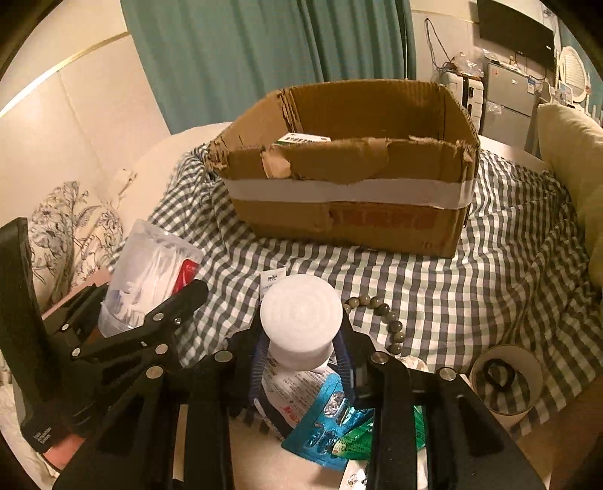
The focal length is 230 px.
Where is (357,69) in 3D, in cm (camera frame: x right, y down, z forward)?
(47.4, -152.0, 143.1)

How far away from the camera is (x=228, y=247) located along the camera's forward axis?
11.97 inches

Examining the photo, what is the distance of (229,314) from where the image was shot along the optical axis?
250mm

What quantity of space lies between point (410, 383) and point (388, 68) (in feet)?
6.856

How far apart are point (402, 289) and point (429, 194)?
0.346 feet

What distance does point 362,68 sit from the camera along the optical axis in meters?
1.410

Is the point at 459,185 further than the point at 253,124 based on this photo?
No

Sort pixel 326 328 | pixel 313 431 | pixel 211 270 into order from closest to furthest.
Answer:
pixel 326 328 < pixel 313 431 < pixel 211 270

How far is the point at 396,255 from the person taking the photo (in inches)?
9.84

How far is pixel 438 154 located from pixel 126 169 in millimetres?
887

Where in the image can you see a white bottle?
(302, 324)

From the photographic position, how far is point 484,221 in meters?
0.239

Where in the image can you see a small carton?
(302,138)

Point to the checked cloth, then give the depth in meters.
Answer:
(471, 302), 0.196 meters

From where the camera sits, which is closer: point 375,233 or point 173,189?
point 375,233

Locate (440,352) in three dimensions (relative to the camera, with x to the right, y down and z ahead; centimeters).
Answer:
(13.3, 9.4, 17.8)

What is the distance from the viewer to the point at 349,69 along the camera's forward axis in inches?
57.21

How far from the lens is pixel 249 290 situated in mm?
263

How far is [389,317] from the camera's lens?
0.701ft

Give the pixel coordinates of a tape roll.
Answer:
[505, 381]

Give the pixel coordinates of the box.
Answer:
(351, 215)

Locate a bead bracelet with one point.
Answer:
(381, 313)

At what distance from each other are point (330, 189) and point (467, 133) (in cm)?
14.4
